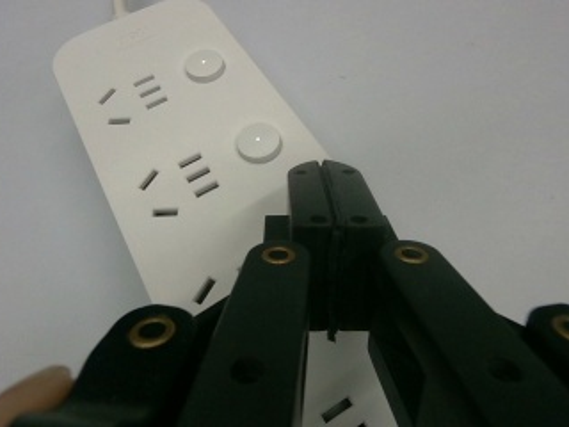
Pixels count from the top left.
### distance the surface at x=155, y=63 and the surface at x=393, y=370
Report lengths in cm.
13.8 cm

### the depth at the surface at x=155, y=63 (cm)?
15.2 cm

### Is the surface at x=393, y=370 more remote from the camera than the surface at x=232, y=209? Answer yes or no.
No

